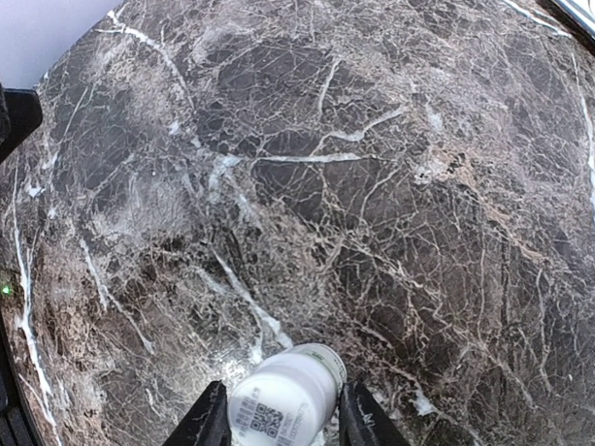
What distance is pixel (214, 316) from the camera at?
a: 5.4 inches
b: 9.7 inches
Answer:
a: 5.4 inches
What distance is pixel (511, 155) from the camera at?
a: 5.0 inches
b: 10.6 inches
Answer:
a: 5.0 inches
What distance is pixel (129, 391) from the camera at?
a: 5.4 inches
b: 3.8 inches
c: 2.7 inches
d: 1.9 inches
Answer:
a: 5.4 inches
What distance is pixel (28, 55) from the camera at?
a: 3.8 inches
b: 8.9 inches
c: 5.8 inches
Answer:
b: 8.9 inches
What distance is pixel (327, 205) from the camera at?
a: 8.5 inches
b: 5.5 inches
Answer:
b: 5.5 inches
What distance is pixel (198, 156) from the camera at?
a: 6.3 inches
b: 13.2 inches
Answer:
a: 6.3 inches
How far off is pixel (530, 240) from whoever took this picture?
a: 4.6 inches
b: 2.4 inches
c: 1.2 inches
Answer:
a: 4.6 inches
What's the as-the-crow-flies distance from pixel (198, 156) to pixel (28, 55)?
a: 25.9 inches
b: 16.4 inches
c: 10.4 inches
Answer:
c: 10.4 inches
